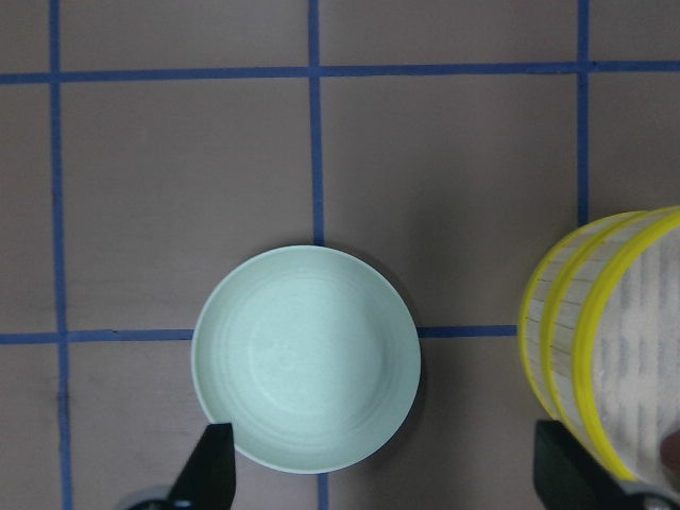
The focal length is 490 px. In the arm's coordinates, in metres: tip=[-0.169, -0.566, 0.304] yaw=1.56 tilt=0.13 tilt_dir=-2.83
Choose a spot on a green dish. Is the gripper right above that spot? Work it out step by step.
Green dish: pixel (305, 350)
Going straight down, the gripper lands at: (369, 323)
Error right in the image ≈ -0.060 m
Error up in the image ≈ -0.025 m
Image right, in the arm's axes = (cos(yaw), sin(yaw)) = (cos(1.56), sin(1.56)) = (0.011, 1.000)
Image up, in the arm's axes = (-sin(yaw), cos(yaw)) = (-1.000, 0.011)
Move = error right · image right + error up · image up = -0.060 · (0.011, 1.000) + (-0.025) · (-1.000, 0.011) = (0.024, -0.060) m
Target = tip + move = (-0.169, -0.566) + (0.024, -0.060) = (-0.145, -0.626) m
Distance to move = √(0.024² + (-0.060)²) = 0.065 m
Lined up (within 0.02 m)? 0.065 ≥ 0.02, so no
